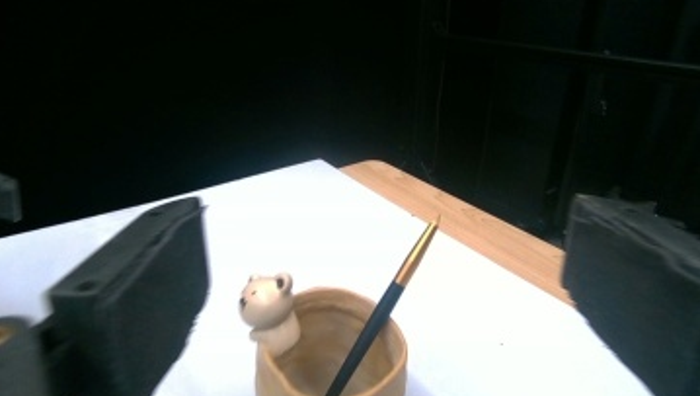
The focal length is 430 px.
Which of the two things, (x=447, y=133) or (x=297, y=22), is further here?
(x=447, y=133)

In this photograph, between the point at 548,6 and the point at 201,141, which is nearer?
the point at 201,141

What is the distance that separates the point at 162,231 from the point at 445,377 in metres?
0.255

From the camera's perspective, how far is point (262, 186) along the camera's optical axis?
0.538 metres

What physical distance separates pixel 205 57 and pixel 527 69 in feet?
3.270

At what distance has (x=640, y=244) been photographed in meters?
0.071

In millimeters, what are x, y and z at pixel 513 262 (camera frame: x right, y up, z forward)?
(163, -64, 424)

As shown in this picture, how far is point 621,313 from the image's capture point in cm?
7.7

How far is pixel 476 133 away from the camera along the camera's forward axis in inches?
56.25

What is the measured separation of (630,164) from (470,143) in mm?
821

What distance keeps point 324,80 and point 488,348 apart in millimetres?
920

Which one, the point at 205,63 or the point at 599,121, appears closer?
the point at 205,63

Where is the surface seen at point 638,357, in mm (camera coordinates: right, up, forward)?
(50, -28, 74)

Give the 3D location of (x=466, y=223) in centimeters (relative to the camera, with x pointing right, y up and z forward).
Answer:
(13.5, -2.9, 49.2)

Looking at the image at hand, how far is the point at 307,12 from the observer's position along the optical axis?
1.000 m

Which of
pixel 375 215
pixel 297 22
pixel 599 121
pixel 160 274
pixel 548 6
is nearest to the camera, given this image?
pixel 160 274

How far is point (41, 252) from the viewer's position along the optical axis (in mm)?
402

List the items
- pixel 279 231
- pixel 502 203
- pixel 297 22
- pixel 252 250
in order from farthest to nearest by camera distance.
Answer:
pixel 502 203 → pixel 297 22 → pixel 279 231 → pixel 252 250

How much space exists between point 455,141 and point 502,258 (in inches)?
43.55

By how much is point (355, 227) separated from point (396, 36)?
3.191ft

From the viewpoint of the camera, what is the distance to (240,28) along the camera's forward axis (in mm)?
889

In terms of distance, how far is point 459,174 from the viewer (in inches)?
60.18

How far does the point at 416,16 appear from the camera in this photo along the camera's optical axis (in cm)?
128.4
